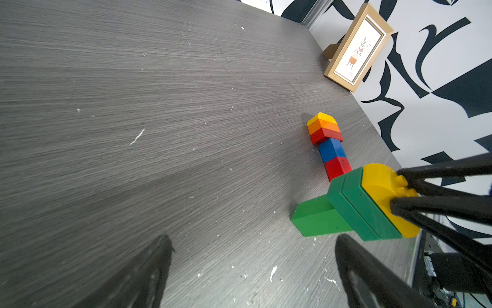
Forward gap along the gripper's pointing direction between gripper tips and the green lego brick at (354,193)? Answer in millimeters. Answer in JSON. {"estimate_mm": 69}
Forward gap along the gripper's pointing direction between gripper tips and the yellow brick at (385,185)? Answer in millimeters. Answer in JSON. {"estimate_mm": 61}
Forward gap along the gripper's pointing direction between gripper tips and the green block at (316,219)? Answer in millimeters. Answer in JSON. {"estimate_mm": 91}
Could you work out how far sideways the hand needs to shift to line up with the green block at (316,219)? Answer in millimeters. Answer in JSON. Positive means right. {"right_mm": 82}
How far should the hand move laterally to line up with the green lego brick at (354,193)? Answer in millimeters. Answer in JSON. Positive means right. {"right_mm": 101}
